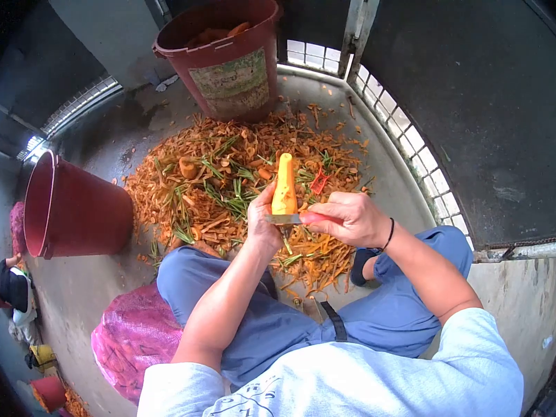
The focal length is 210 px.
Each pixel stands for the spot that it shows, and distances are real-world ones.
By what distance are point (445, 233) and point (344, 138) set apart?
0.676 metres

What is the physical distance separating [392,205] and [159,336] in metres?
1.093

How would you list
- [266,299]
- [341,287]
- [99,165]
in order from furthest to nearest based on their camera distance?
[99,165]
[341,287]
[266,299]

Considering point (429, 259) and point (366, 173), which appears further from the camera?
point (366, 173)

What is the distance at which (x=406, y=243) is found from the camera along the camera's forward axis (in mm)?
305

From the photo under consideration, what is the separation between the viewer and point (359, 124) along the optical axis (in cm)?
91.0

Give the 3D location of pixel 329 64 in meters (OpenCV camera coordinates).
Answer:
(0.253, -0.738, 0.887)

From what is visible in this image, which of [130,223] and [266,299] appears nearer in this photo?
[266,299]

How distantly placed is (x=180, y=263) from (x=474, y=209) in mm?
873

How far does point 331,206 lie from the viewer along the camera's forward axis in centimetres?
32.8

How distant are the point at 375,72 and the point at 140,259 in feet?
4.526

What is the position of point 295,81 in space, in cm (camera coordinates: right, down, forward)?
(8.2, -67.1, 98.1)

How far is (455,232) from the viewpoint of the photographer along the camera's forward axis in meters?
0.334

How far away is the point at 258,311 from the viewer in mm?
408

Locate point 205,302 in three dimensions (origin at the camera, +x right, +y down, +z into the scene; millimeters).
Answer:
(-131, 165, 337)

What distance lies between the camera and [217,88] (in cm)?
63.9

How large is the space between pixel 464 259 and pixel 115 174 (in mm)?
1492

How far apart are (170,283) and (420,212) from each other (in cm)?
95.6

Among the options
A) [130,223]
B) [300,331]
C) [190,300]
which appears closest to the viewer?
[190,300]

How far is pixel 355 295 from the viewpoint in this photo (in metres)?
0.779

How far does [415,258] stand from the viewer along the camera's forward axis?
0.975ft

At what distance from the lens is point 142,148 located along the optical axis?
3.190 ft

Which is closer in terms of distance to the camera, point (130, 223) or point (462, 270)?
point (462, 270)
